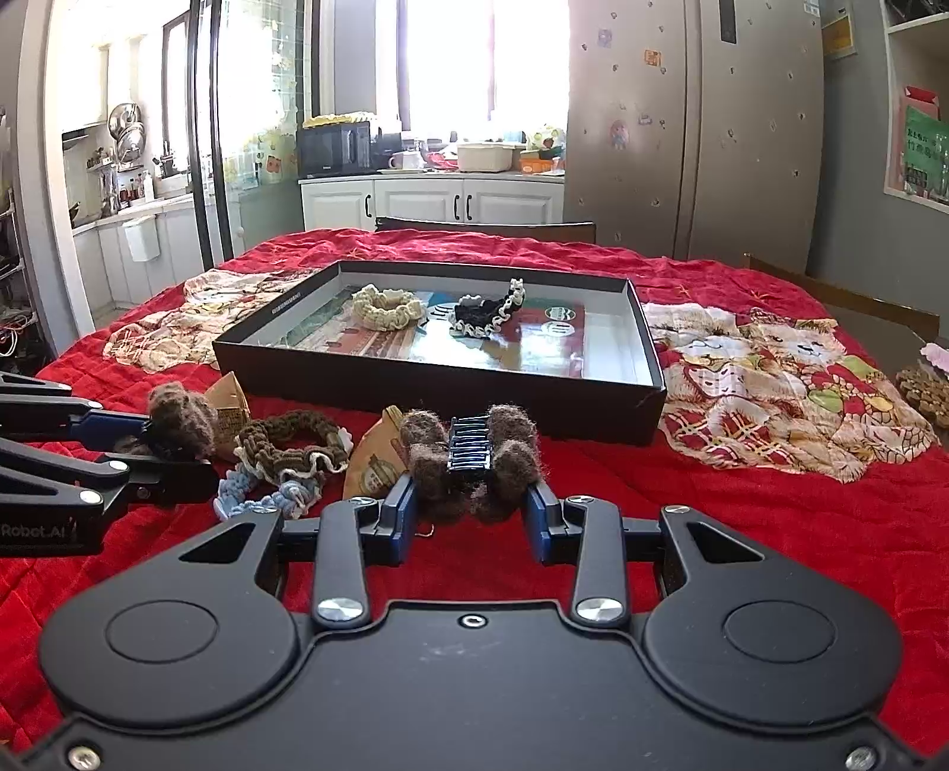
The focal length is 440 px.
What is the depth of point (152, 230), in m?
2.24
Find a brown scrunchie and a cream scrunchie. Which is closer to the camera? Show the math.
Brown scrunchie: pixel (258, 437), depth ≈ 22.2 cm
Cream scrunchie: pixel (390, 309), depth ≈ 42.0 cm
Depths: 22.2 < 42.0
Answer: brown scrunchie
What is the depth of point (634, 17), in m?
1.00
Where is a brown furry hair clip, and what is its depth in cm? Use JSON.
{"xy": [446, 496], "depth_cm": 13.1}
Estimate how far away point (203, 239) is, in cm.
167.8
